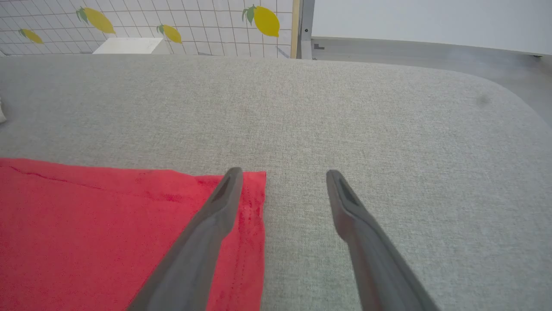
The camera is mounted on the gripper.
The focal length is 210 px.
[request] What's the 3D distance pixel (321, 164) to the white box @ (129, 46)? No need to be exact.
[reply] 87 cm
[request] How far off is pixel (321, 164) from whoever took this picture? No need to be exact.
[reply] 17 cm
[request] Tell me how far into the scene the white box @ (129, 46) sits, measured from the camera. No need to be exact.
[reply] 72 cm
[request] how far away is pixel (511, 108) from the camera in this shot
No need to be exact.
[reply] 23 cm
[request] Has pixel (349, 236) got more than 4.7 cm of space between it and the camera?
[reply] yes
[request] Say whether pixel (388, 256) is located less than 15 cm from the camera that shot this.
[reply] yes
